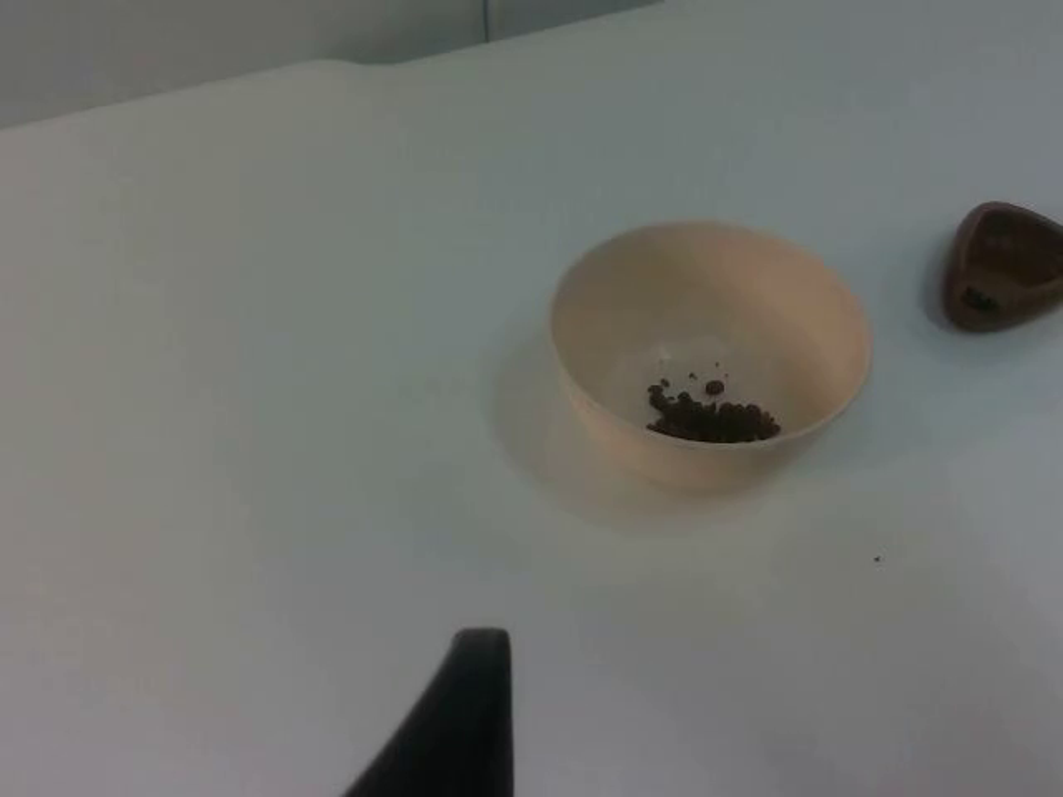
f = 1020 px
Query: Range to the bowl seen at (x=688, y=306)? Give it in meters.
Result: 0.531
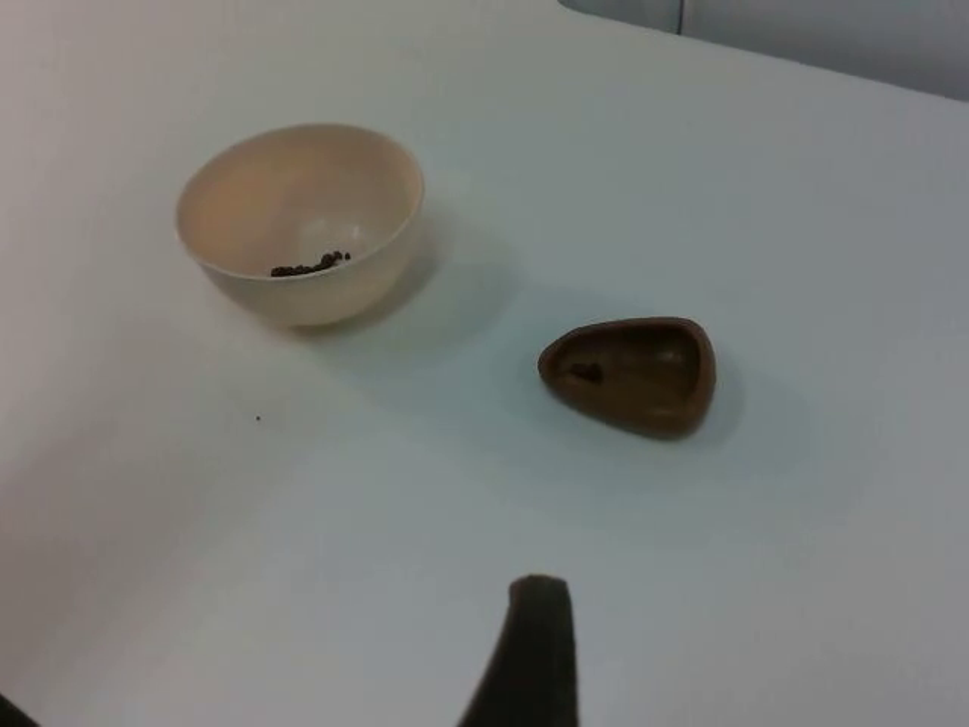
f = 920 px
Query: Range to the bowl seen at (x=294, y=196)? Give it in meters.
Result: 0.605
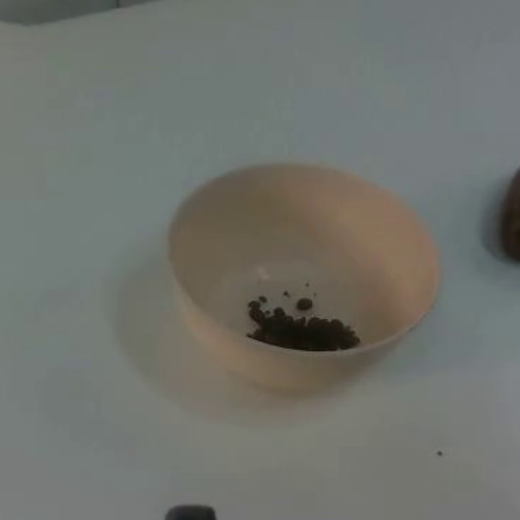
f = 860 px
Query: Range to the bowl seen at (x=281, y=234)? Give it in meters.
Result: 0.531
